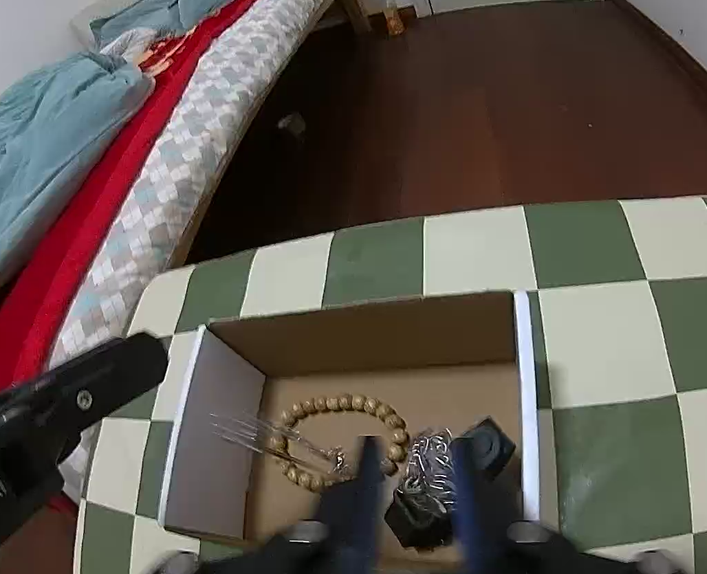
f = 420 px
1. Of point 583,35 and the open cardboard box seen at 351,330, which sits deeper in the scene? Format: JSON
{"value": "point 583,35"}
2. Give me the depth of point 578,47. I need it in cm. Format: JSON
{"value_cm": 125.2}
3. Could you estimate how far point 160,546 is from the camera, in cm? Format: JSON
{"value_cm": 24.8}
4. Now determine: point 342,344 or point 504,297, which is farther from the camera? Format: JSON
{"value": "point 342,344"}
